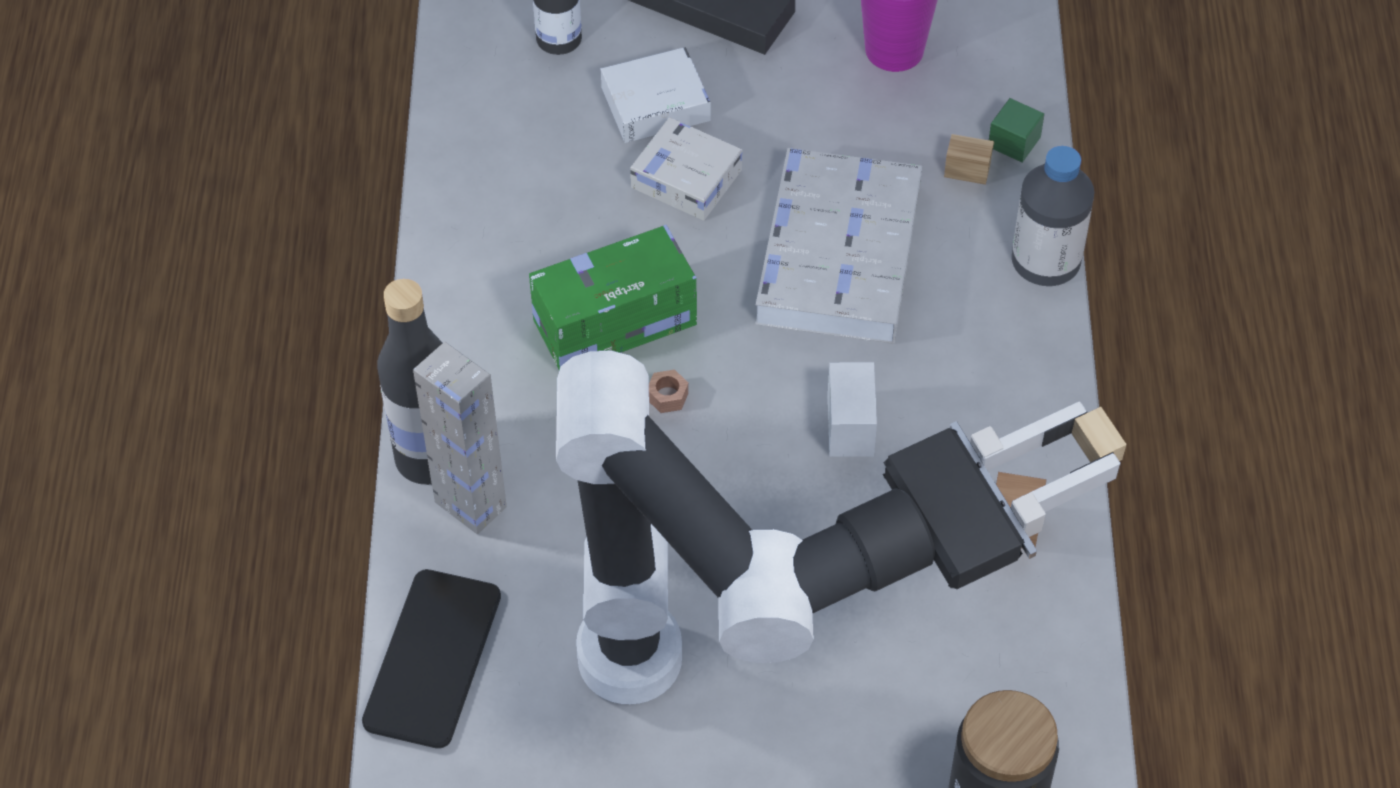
If I'm looking through this camera, how far away is the point at 258,479? A rough figure will do. Say it as you would aloud.

three hundred fifteen centimetres

distance from the point at 526,362 to the bottle seen at 1053,219? A rough figure will do. Say it as you would aloud.

forty-eight centimetres

Please estimate how far the block seen at 1097,435 lies from the box seen at 655,93. A rough figure will do. Say it as you would aloud.

seventy-three centimetres

Find out if the block seen at 1097,435 is farther than 140 centimetres from the camera

yes

which of the point at 1237,271 and the box seen at 655,93 does the camera see from farther away

the point at 1237,271

Camera distance of the bottle seen at 1053,219? A rough figure will do. Say it as you would aloud.

two hundred twenty-seven centimetres

camera to the nut seen at 670,382 distance pls
A rough figure will do. Say it as you would aloud.

two hundred twenty-eight centimetres

